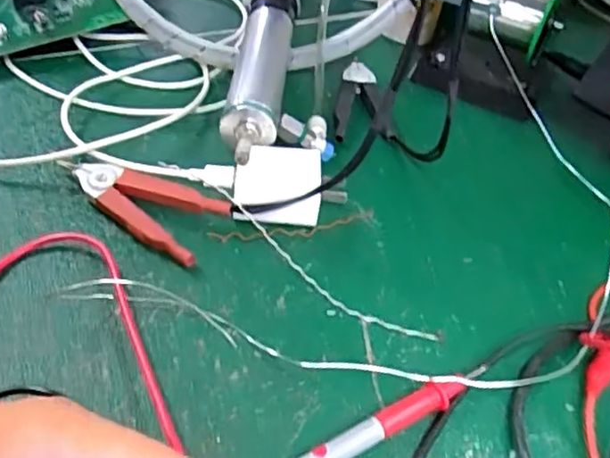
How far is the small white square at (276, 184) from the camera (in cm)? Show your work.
Edge pixels: (233, 182), (321, 182)
Actual size ≈ 4.8 cm
Apparent size = 321 − 233 = 88 px
Focal length ≈ 670 px
Distance = focal length × actual size ÷ apparent size = 670 × 4.8 ÷ 88 = 36.5 cm
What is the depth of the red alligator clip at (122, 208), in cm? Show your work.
Edge pixels: (69, 166), (229, 213)
Actual size ≈ 8.9 cm
Apparent size = √((229 − 69)² + (213 − 166)²) = 167 px
Distance = focal length × actual size ÷ apparent size = 670 × 8.9 ÷ 167 = 35.7 cm
